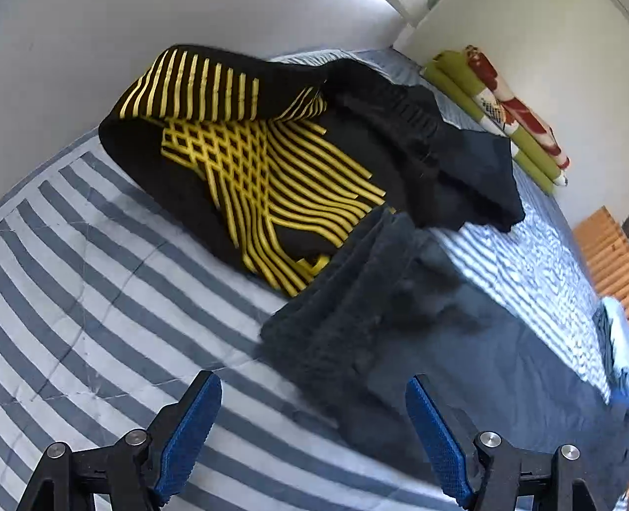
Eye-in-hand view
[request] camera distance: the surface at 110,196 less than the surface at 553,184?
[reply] yes
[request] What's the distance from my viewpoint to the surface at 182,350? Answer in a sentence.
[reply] The surface at 182,350 sits about 14.6 cm away.
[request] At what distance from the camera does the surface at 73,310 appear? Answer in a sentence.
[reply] Its depth is about 12.8 cm.
